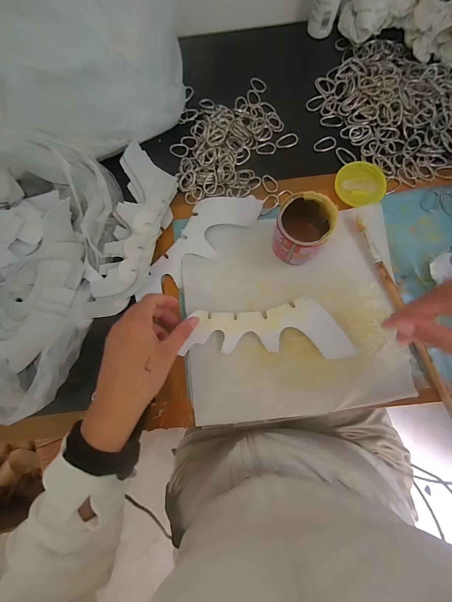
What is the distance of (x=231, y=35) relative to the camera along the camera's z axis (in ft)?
1.41

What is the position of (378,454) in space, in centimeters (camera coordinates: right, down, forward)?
(23.2, 23.4, 42.1)

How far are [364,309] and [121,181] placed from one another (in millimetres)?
378

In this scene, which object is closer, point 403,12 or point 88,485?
point 88,485

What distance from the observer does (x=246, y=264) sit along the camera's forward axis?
14.61 inches

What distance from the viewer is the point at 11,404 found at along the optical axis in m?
0.31

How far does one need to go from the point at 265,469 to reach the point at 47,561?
0.25 m

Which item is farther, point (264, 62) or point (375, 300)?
point (264, 62)

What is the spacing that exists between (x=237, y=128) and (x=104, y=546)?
0.51 m

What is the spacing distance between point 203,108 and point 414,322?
410mm

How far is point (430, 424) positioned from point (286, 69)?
1.20 m

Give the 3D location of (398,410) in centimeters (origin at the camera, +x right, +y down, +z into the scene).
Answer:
(65.7, 41.9, 105.6)

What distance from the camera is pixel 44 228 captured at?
1.185ft

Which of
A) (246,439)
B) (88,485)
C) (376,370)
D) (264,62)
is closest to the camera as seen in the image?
(88,485)

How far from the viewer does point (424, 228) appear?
35.5 centimetres

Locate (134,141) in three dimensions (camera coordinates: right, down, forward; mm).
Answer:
(-129, -224, 389)

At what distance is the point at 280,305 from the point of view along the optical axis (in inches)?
14.01

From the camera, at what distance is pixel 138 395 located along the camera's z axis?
264 millimetres

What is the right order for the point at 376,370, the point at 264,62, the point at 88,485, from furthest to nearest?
the point at 264,62
the point at 376,370
the point at 88,485

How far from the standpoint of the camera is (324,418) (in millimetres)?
442

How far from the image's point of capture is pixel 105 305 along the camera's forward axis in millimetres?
372

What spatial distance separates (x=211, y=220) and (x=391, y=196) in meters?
0.25

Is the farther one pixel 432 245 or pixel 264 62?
pixel 264 62
